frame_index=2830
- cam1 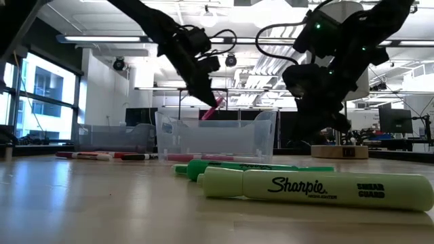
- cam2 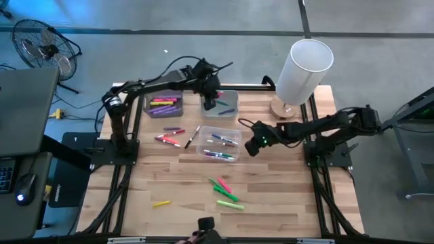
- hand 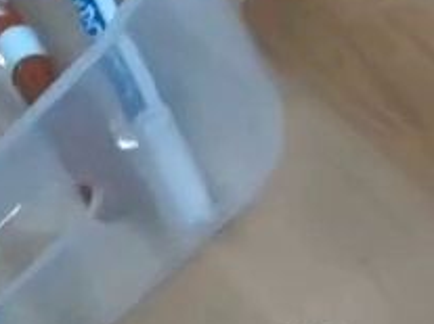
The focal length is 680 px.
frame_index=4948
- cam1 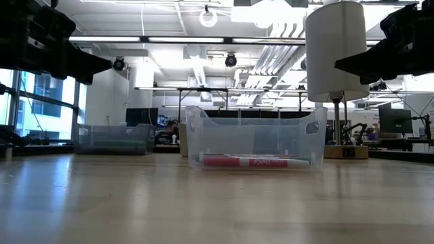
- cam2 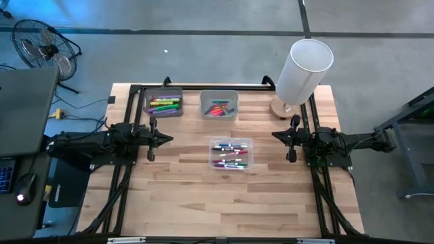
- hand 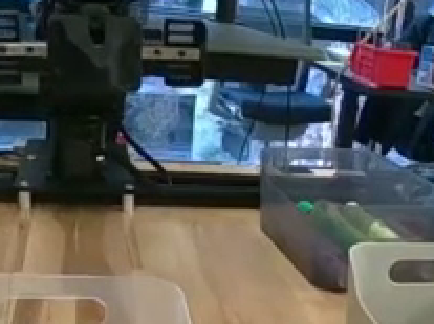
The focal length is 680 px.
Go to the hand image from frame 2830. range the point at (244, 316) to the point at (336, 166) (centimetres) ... 4
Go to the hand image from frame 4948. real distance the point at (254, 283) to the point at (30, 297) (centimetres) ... 25
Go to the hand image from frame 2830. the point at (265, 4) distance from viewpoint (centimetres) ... 17
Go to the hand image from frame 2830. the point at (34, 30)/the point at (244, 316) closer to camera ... point at (244, 316)
